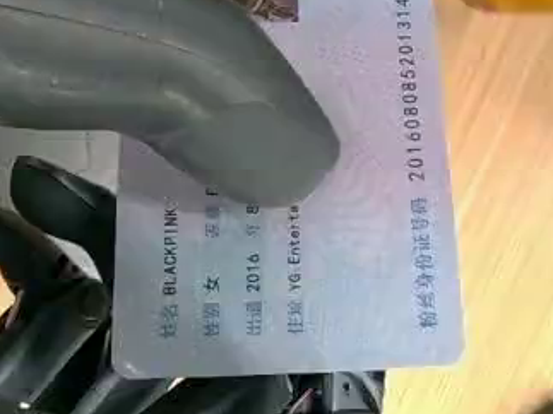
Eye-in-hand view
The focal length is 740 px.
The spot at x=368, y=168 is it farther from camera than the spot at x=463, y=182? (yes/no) no
